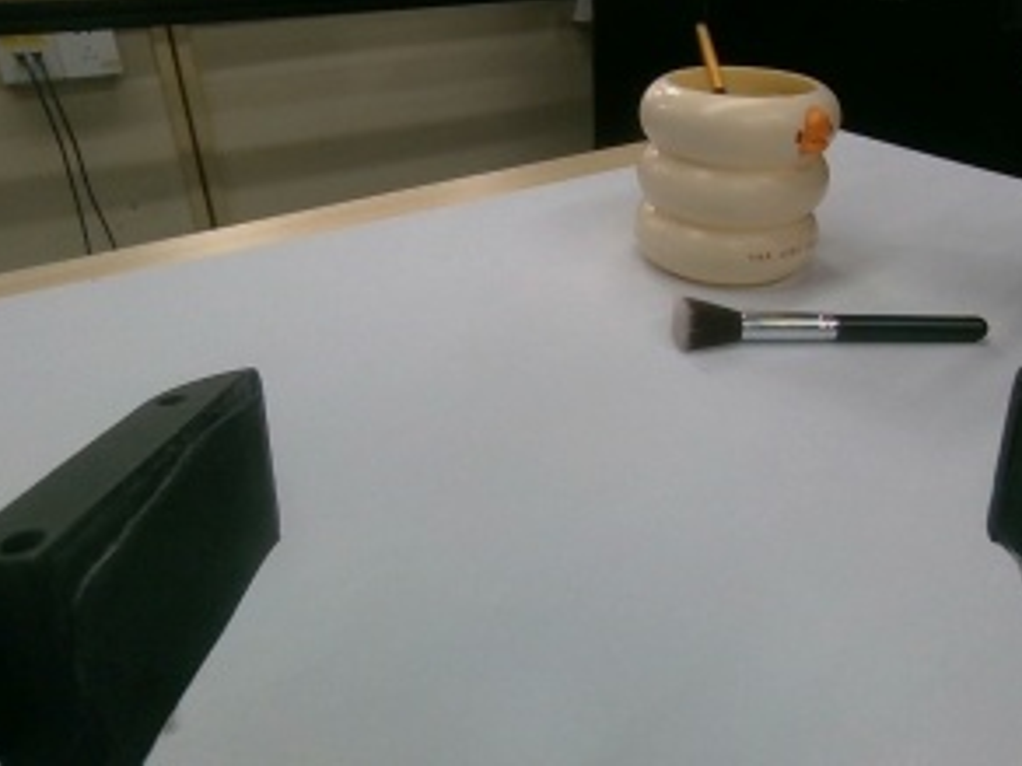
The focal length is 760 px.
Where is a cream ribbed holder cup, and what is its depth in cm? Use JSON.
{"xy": [729, 169], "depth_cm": 37.4}
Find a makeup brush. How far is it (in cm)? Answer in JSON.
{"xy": [708, 327], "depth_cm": 34.9}
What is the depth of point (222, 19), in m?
1.030
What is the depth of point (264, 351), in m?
0.348
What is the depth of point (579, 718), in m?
0.193
